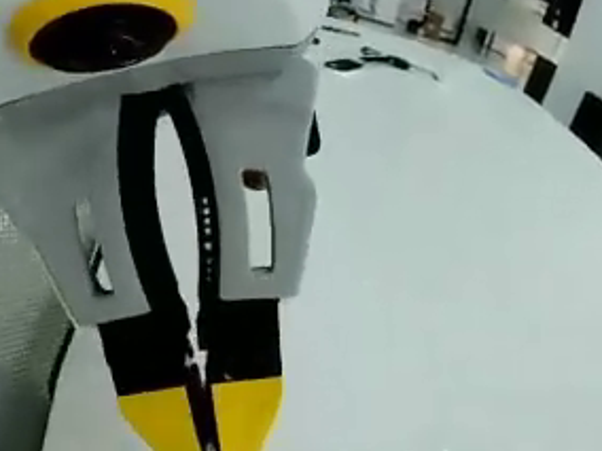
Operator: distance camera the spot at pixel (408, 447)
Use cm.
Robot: ~23.3 centimetres
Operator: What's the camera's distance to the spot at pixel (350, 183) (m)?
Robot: ~0.464 metres
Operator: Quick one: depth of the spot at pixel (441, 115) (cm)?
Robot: ~79.5 centimetres
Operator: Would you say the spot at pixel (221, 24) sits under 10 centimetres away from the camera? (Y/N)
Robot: Y
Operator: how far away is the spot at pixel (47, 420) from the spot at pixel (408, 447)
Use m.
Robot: ~0.204 metres
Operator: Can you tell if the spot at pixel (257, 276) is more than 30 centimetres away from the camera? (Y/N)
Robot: N
